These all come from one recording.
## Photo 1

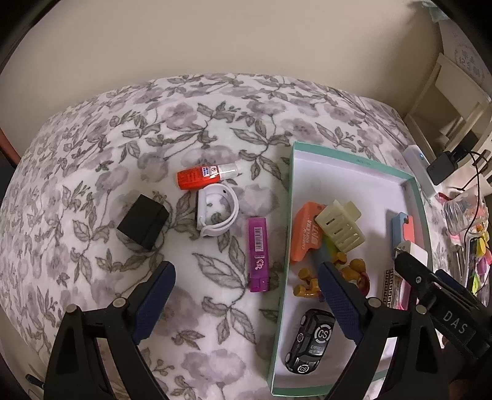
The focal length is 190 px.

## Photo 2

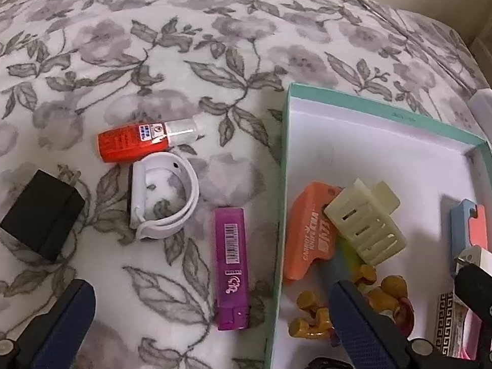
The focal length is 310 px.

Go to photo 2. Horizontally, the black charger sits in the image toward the left.
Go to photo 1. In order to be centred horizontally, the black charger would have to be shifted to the right.
